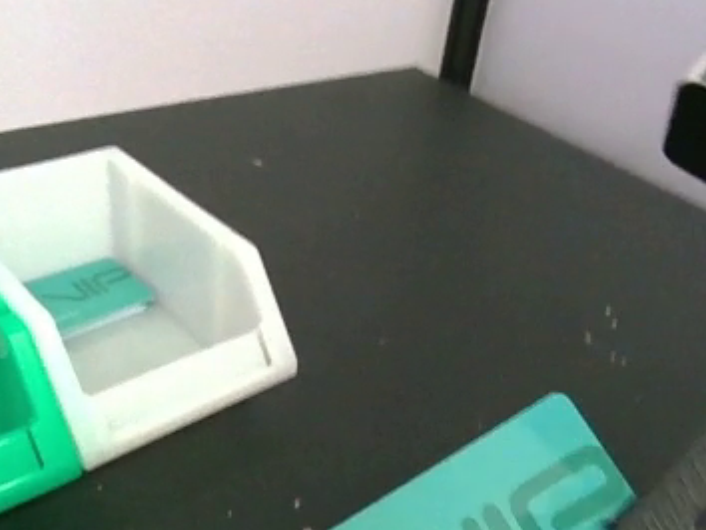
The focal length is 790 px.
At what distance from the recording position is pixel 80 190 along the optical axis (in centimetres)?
46.6

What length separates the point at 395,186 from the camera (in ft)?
2.153

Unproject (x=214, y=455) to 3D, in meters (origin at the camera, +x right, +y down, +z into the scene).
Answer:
(-0.068, 0.094, 0.377)

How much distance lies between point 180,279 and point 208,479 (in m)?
0.129

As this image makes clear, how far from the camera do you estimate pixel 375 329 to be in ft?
1.583

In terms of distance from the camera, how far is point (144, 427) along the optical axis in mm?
346

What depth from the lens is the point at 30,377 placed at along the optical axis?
317mm

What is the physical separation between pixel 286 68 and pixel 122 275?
42.1cm

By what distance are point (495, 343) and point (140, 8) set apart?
1.462 ft

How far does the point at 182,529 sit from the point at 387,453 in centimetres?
11.1

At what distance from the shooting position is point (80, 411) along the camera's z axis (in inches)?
12.84

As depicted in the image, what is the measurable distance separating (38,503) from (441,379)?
22.5 cm

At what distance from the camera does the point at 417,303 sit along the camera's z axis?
1.679 feet

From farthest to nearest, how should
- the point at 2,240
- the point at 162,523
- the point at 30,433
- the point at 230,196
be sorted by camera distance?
the point at 230,196 > the point at 2,240 > the point at 162,523 > the point at 30,433

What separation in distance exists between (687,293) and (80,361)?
0.415 metres

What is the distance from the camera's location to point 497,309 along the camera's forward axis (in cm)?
51.6

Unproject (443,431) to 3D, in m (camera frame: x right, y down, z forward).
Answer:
(0.048, 0.089, 0.412)

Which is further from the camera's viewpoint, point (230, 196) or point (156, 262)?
point (230, 196)

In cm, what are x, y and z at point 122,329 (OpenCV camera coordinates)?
(-13.4, 3.8, 44.9)

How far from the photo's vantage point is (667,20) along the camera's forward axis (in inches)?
29.97

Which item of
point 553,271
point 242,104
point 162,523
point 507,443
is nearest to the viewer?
point 507,443

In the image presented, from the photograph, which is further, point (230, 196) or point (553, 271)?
point (230, 196)

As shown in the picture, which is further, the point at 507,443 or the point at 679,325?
the point at 679,325
